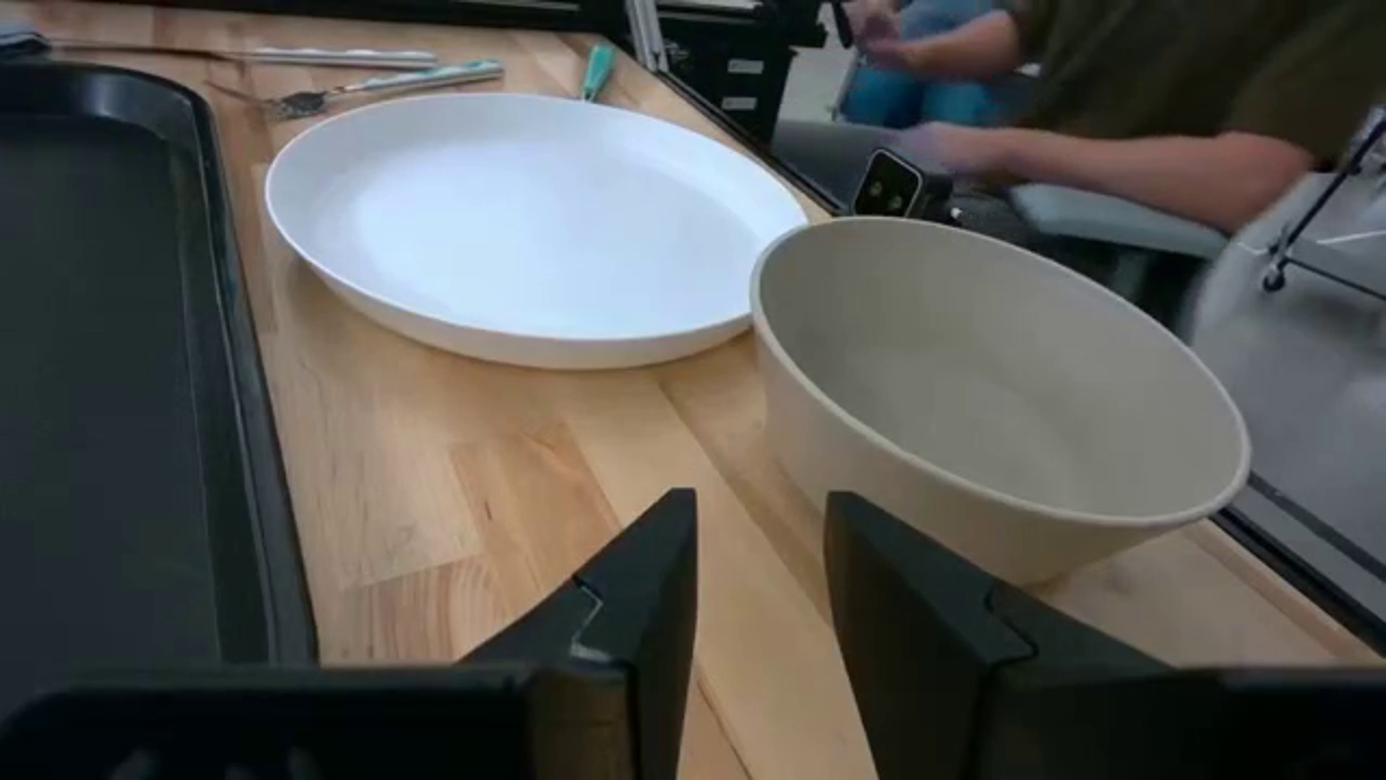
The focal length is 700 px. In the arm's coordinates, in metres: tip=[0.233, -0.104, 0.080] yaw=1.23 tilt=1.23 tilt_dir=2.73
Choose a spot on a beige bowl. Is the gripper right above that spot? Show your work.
Beige bowl: at (986, 412)
Where the gripper would land: below the picture
Gap right in the picture: about 0.137 m
Gap up in the picture: about 0.161 m
Picture right, in the arm's axes = (cos(yaw), sin(yaw)) = (cos(1.23), sin(1.23)) = (0.334, 0.942)
Picture up, in the arm's axes = (-sin(yaw), cos(yaw)) = (-0.942, 0.334)
Move = gap right * picture right + gap up * picture up = 0.137 * (0.334, 0.942) + 0.161 * (-0.942, 0.334) = (-0.106, 0.183) m
Goal = tip + move = (0.233, -0.104) + (-0.106, 0.183) = (0.127, 0.079) m
Length of the move = sqrt((-0.106)^2 + 0.183^2) = 0.211 m
Lined up (within 0.02 m)? 0.211 >= 0.02, so no
